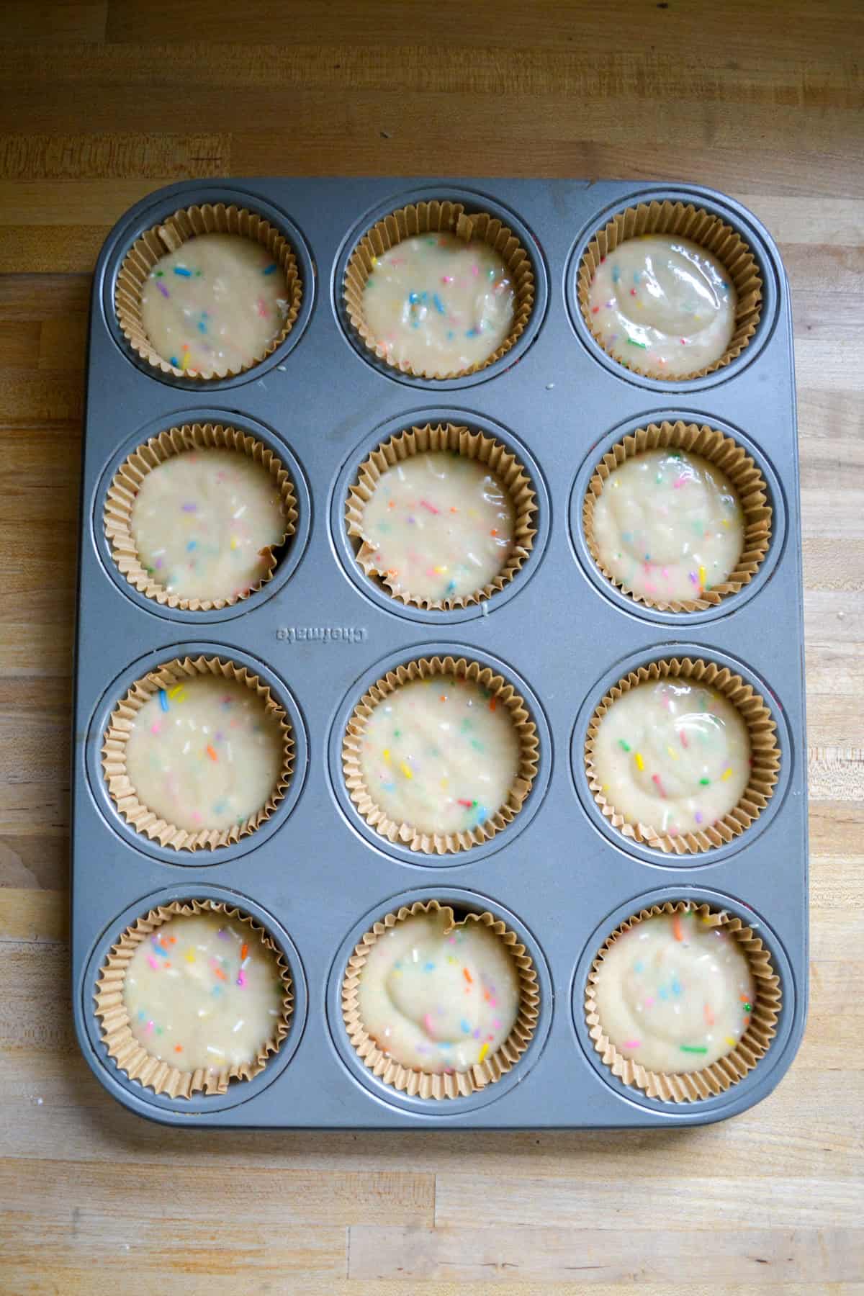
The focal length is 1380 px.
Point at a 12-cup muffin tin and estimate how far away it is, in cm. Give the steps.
Location: (384, 631)
Edge pixels: (435, 184), (442, 1124)
Size in the image = √((442 − 435)² + (1124 − 184)²) = 940 px
True size ≈ 34.8 cm
Depth = focal length × true size ÷ size in the image = 1380 × 34.8 ÷ 940 = 51.1 cm
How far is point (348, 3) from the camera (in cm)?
56.9
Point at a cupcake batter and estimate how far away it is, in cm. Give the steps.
Location: (438, 993)
Edge pixels: (361, 973), (515, 1014)
Size in the image = √((515 − 361)² + (1014 − 973)²) = 159 px
True size ≈ 5.9 cm
Depth = focal length × true size ÷ size in the image = 1380 × 5.9 ÷ 159 = 51.2 cm
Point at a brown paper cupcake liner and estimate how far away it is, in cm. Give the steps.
Location: (121, 1017)
Edge pixels: (152, 910), (196, 1091)
Size in the image = √((196 − 152)² + (1091 − 910)²) = 186 px
True size ≈ 6.8 cm
Depth = focal length × true size ÷ size in the image = 1380 × 6.8 ÷ 186 = 50.5 cm
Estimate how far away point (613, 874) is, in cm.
50.2
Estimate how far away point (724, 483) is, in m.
0.532
